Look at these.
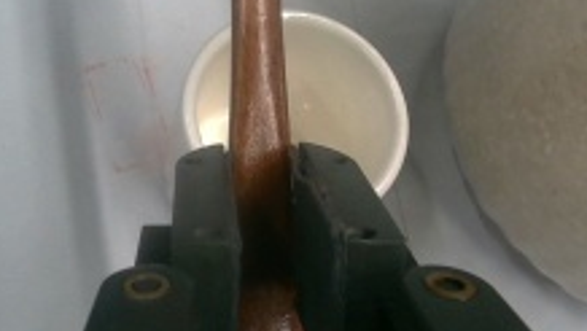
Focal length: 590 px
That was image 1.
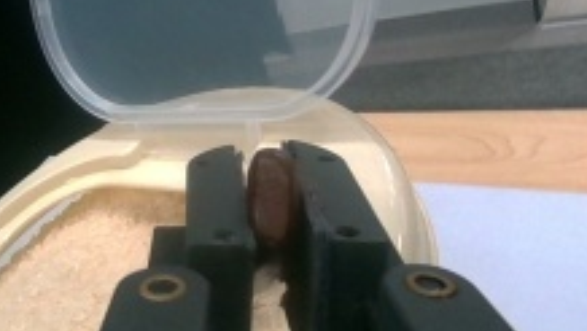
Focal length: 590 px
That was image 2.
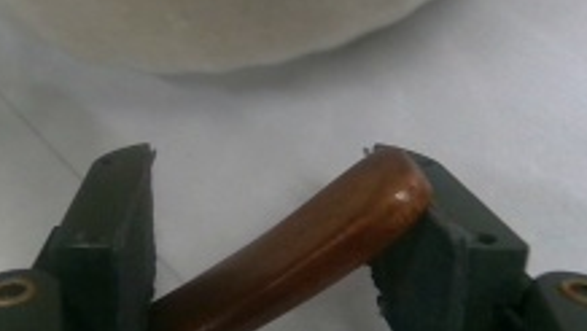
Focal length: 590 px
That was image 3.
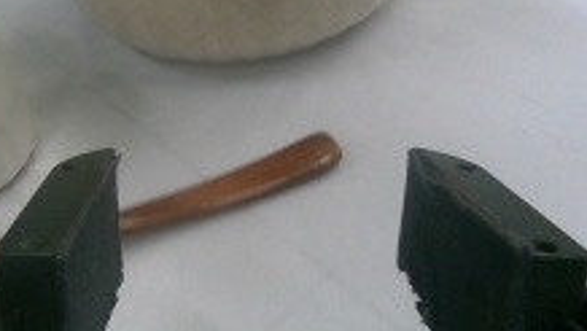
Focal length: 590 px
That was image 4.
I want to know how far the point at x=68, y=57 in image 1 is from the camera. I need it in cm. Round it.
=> Approximately 22 cm.
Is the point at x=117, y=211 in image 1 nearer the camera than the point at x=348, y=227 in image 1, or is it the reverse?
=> Pretty sure it's the point at x=348, y=227 in image 1.
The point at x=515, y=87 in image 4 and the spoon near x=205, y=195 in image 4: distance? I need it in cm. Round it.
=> It's about 13 cm.
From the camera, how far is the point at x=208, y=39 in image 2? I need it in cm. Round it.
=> Close to 22 cm.
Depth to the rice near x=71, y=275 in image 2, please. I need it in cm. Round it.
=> 22 cm, roughly.
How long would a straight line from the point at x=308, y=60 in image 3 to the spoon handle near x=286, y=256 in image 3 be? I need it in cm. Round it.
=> I get 7 cm.
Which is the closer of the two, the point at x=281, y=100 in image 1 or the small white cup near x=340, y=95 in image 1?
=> Pretty sure it's the point at x=281, y=100 in image 1.
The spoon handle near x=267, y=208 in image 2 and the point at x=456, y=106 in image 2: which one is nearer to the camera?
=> The closer one is the spoon handle near x=267, y=208 in image 2.
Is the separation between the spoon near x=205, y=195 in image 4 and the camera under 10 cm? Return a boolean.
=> false
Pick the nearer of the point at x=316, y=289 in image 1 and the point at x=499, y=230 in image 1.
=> Going with the point at x=316, y=289 in image 1.
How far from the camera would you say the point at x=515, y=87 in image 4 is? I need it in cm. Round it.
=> Its depth is about 24 cm.
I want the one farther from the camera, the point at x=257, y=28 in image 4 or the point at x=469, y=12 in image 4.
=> The point at x=469, y=12 in image 4 lies farther out.
